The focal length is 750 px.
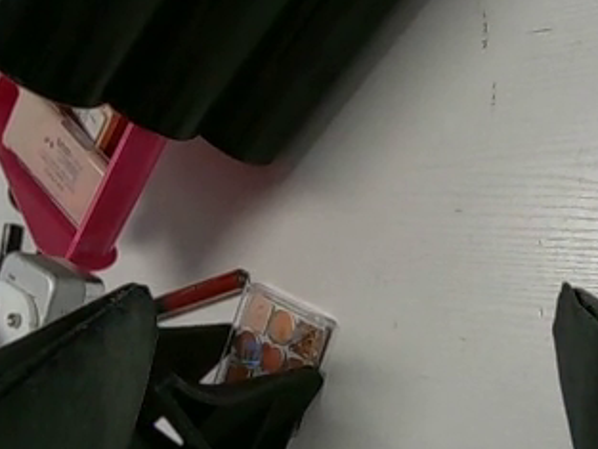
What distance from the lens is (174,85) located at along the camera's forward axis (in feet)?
1.21

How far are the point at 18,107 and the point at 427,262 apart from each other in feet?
0.91

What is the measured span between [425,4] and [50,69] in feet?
0.66

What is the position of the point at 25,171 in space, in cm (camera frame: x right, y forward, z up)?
(-16.8, 48.6, 3.3)

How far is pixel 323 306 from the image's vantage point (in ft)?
1.40

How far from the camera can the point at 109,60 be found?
0.34m

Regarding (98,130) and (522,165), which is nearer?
(522,165)

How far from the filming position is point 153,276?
531mm

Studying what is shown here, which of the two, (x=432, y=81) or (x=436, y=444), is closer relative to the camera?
(x=436, y=444)

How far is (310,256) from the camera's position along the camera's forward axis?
0.44 meters

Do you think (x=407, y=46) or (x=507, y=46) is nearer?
(x=507, y=46)

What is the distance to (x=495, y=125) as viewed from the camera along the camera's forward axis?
37.1cm

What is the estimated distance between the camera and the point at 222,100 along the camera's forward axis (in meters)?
0.41

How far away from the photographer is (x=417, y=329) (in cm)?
38.2

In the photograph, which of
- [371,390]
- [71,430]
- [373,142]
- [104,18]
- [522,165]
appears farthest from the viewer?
[373,142]

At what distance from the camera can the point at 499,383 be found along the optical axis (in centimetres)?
34.5

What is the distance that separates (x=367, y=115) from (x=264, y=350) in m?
0.15

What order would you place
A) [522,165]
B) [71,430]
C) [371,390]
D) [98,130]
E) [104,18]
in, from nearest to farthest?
[71,430], [104,18], [522,165], [371,390], [98,130]

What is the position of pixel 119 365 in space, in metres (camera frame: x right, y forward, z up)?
(-0.031, 0.133, -0.024)

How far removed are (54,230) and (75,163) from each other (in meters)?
0.04

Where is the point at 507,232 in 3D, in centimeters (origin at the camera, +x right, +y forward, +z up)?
(10.2, 35.7, -0.4)

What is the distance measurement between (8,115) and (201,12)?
0.737 feet

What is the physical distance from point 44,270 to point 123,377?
179mm
